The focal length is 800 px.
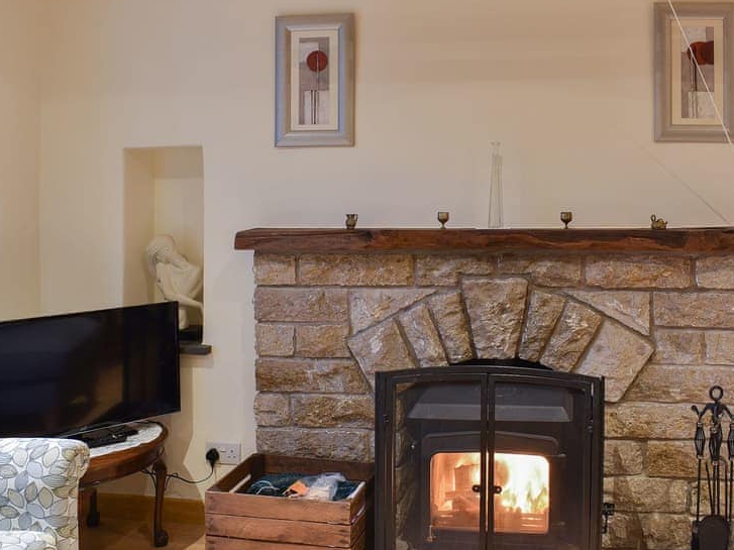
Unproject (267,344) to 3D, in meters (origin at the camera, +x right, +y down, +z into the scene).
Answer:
(-0.38, 0.26, 3.02)

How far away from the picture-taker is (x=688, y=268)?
2816mm

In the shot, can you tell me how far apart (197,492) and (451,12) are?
2.17 m

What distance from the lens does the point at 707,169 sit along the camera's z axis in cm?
294

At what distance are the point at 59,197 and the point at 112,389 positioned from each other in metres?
0.91

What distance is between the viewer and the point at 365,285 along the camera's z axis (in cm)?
296

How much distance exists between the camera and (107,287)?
330 cm

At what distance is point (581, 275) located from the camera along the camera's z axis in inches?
113

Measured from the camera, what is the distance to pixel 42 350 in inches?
107

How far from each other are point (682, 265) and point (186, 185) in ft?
6.70

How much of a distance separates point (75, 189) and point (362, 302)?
1324 mm

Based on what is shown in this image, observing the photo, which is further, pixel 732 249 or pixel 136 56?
pixel 136 56

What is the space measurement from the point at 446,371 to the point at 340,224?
852mm

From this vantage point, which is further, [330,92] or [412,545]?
[330,92]

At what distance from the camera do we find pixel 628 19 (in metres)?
2.97

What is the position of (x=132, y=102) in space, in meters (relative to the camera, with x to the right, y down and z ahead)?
(-0.95, -0.70, 3.25)

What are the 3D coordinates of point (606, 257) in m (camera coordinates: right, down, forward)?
(0.85, -0.06, 2.84)

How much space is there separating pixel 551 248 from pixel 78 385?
1731 mm

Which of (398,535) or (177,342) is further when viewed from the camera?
(177,342)

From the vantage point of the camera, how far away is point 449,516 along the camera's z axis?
2545mm

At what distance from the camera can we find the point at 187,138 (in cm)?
321
